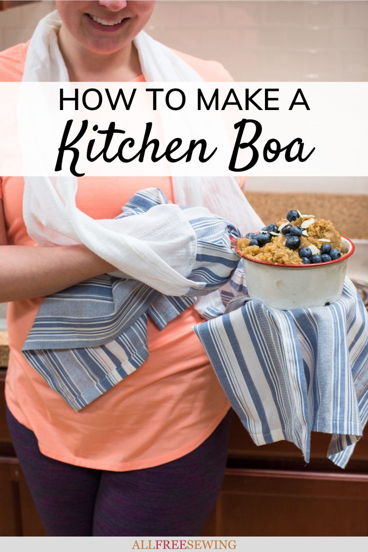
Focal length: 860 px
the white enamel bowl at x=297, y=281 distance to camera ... 52.0 in
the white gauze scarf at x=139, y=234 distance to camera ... 55.9 in
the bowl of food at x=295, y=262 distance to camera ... 51.5 in
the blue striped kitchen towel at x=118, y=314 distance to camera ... 57.2 in
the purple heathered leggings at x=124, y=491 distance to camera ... 61.5 in
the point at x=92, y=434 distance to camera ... 60.5 in
